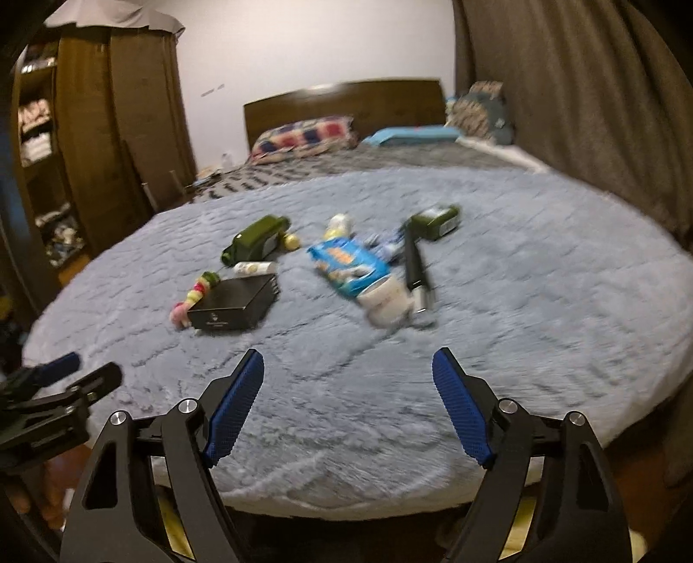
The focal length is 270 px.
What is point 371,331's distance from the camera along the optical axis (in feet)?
0.653

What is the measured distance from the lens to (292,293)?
0.860 feet

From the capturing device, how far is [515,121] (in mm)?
1036

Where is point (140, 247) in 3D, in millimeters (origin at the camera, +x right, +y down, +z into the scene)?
(-518, -94, 522)

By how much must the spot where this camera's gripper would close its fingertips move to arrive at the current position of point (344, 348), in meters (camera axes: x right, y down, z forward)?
(-0.002, 0.010, 0.061)

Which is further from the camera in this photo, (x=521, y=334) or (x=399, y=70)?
(x=399, y=70)

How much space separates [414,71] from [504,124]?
0.820 meters

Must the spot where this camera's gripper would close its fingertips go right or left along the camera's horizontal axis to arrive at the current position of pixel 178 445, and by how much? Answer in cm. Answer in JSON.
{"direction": "left", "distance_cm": 4.5}

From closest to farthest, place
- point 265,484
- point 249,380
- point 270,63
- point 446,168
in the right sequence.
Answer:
point 249,380
point 265,484
point 446,168
point 270,63

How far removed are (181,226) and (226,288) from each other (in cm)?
46.7

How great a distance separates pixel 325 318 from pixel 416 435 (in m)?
0.117

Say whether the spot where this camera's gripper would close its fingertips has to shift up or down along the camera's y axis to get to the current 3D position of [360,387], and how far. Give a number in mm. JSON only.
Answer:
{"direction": "down", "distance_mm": 31}

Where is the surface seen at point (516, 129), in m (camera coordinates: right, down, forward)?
(0.922, -0.838, 1.040)

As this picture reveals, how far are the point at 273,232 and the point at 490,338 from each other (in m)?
0.281

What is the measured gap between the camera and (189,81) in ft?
4.691

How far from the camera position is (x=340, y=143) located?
54.84 inches

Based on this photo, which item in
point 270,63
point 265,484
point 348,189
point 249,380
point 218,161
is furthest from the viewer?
point 218,161

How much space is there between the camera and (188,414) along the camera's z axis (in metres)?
0.063

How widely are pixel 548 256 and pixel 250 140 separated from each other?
2028mm

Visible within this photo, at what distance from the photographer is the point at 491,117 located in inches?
46.90

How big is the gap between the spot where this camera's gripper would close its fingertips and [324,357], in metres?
0.062

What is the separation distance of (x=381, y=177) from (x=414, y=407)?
590 mm

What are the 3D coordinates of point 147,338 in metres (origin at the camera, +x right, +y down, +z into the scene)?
(-0.220, 0.060, 0.230)

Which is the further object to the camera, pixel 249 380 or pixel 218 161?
pixel 218 161

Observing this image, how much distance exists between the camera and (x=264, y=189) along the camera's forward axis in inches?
29.70

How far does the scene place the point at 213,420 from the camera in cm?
6.4

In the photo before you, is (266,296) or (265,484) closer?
(265,484)
